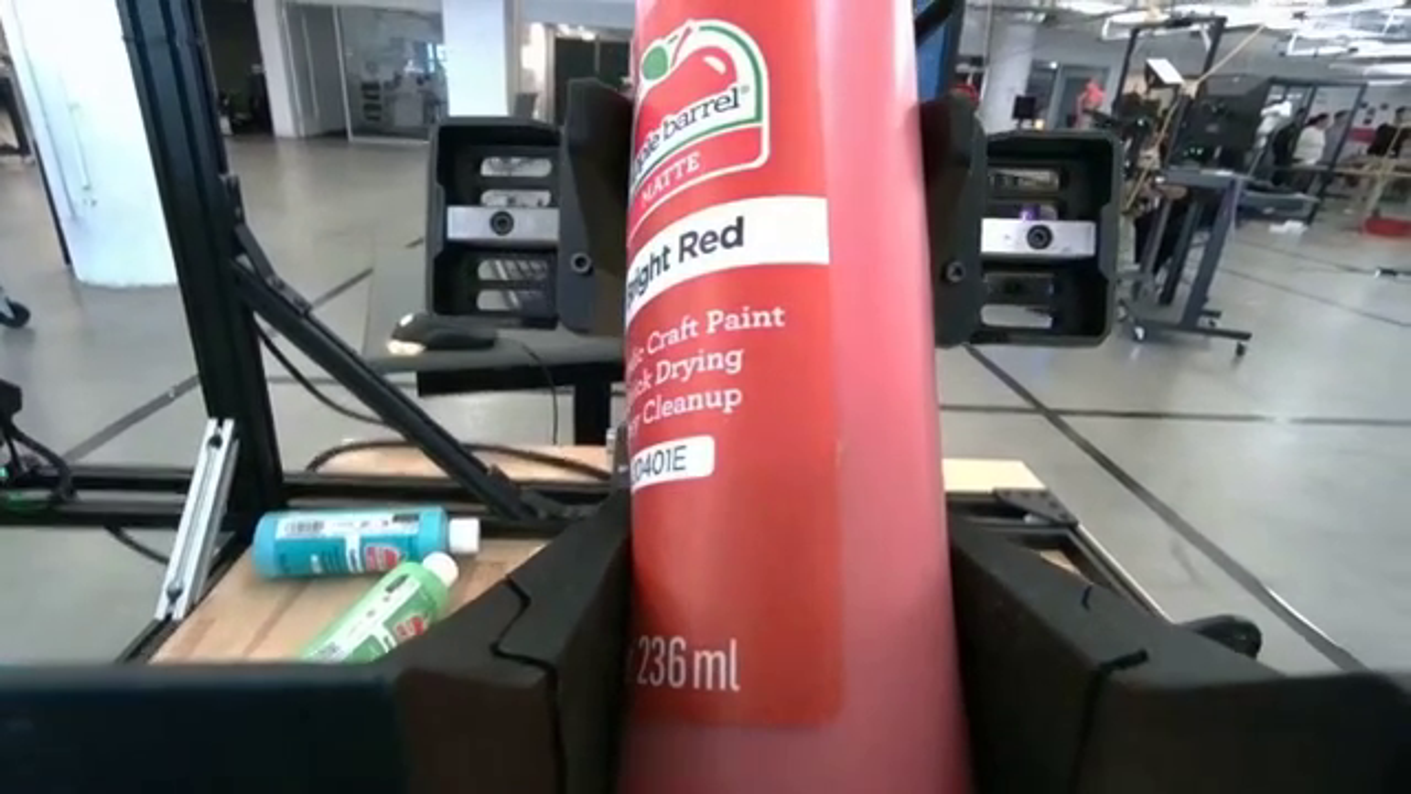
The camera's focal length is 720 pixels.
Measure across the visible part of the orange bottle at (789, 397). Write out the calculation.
Real span ≈ 4.0 cm
Edge pixels: (629, 397), (935, 397)
Span in the image = 935 − 629 = 306 px
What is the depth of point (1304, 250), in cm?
573.0
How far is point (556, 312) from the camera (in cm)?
19.9
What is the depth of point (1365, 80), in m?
4.85
